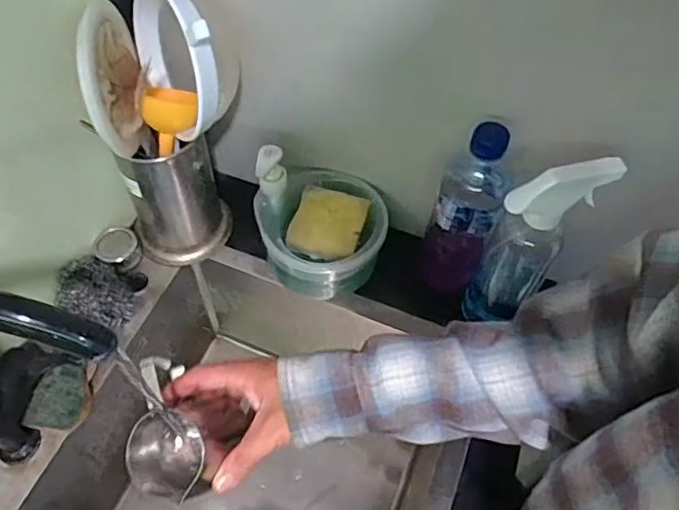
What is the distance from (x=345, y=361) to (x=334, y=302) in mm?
215

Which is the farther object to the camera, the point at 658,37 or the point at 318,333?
the point at 318,333

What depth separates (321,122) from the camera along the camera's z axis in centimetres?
62.6

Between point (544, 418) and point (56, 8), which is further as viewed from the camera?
point (56, 8)

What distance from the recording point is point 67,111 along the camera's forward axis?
1.795 ft

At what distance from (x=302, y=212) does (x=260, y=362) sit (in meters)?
0.221

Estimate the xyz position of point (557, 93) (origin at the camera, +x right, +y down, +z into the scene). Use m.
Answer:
(0.190, -0.141, 0.505)

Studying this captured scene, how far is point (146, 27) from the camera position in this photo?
0.550 meters

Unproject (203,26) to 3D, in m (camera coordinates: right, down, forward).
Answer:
(-0.111, -0.185, 0.449)

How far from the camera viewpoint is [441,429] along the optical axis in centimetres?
46.3

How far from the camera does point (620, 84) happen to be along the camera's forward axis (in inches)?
18.88

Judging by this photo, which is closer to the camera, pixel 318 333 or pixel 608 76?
pixel 608 76

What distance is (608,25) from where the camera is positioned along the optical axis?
435 millimetres

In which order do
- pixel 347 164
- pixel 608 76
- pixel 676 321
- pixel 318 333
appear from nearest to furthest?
pixel 676 321
pixel 608 76
pixel 347 164
pixel 318 333

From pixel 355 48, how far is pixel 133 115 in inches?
8.82

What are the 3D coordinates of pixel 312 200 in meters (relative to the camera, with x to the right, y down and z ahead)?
(-0.032, -0.062, 0.645)

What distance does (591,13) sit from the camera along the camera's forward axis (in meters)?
0.429

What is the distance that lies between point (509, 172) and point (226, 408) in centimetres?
35.6

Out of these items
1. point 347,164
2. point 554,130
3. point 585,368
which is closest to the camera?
point 585,368

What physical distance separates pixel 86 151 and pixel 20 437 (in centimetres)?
30.0

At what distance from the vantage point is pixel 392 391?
431 millimetres

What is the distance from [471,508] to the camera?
544 mm

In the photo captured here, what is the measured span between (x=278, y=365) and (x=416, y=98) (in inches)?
11.73
